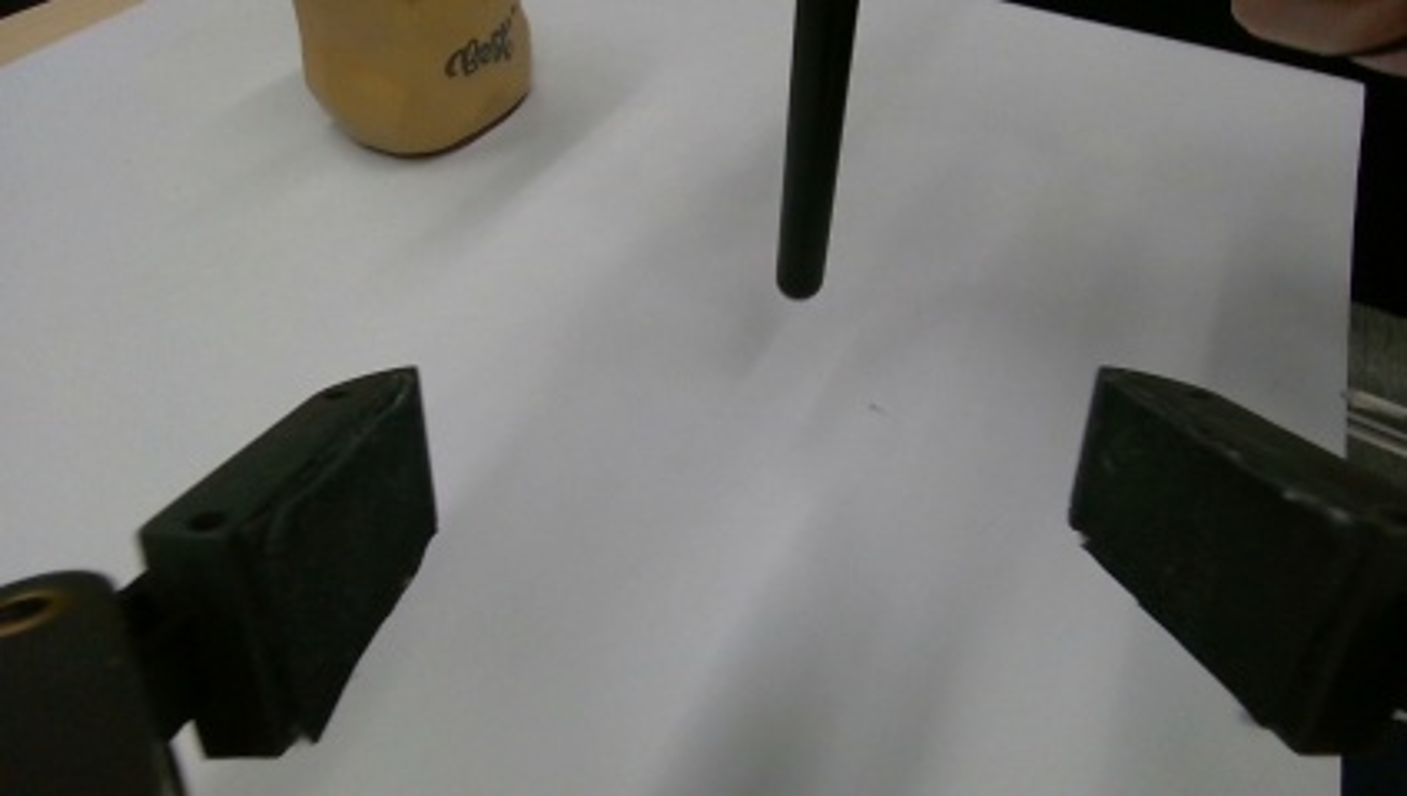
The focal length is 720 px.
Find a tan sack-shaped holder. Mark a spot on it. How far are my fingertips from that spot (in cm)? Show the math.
Where the fingertips would meet: at (768, 411), depth ≈ 11.2 cm
Tan sack-shaped holder: at (416, 64), depth ≈ 24.2 cm
Forward = object depth - fingertip depth = 24.2 - 11.2 = 13.0 cm
Right of the fingertips ≈ -10.7 cm
Down from the fingertips ≈ -11.5 cm
Distance = √(forward² + right² + down²) = √(13.0² + (-10.7)² + (-11.5)²) = 20.4 cm
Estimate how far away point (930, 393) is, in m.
0.21
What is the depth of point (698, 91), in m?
0.31
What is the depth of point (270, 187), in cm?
25.6
